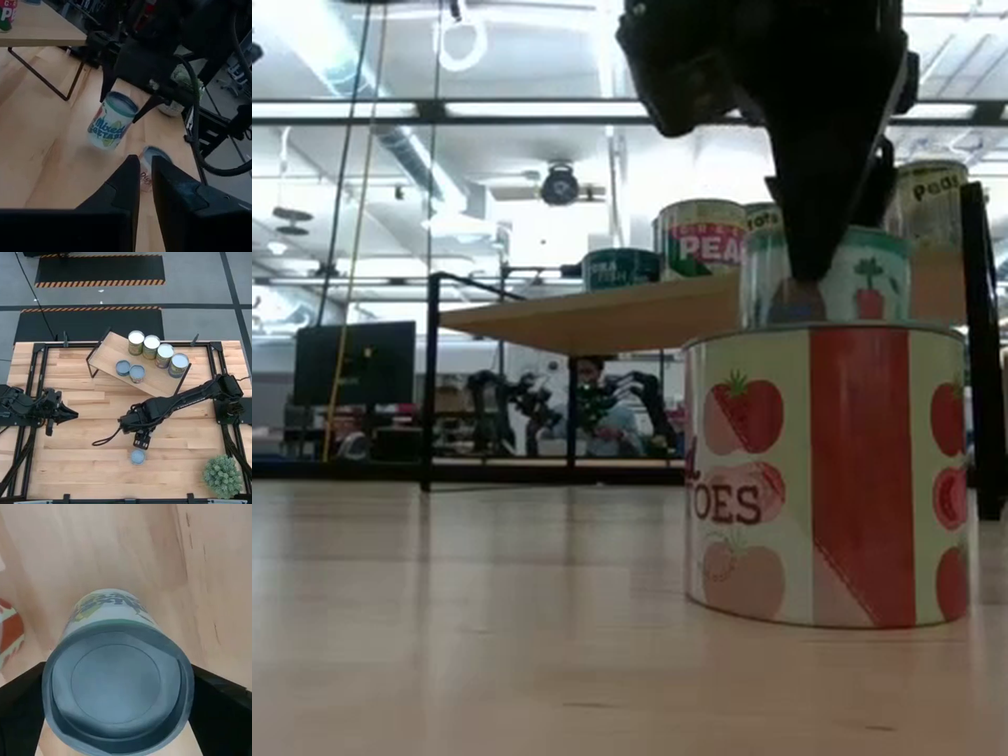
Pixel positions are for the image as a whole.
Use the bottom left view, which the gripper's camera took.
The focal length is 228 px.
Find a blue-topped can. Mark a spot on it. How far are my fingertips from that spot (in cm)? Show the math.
Where the fingertips would meet: at (117, 670), depth ~ 10.9 cm
Blue-topped can: at (115, 687), depth ~ 9.7 cm
Forward = object depth - fingertip depth = 9.7 - 10.9 = -1.2 cm
Right of the fingertips ~ -0.2 cm
Down from the fingertips ~ 0.5 cm
Total distance = sqrt(forward**2 + right**2 + down**2) = sqrt((-1.2)**2 + (-0.2)**2 + 0.5**2) = 1.3 cm
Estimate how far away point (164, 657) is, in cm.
9.0
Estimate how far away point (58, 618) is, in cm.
19.8
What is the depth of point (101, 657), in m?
0.093
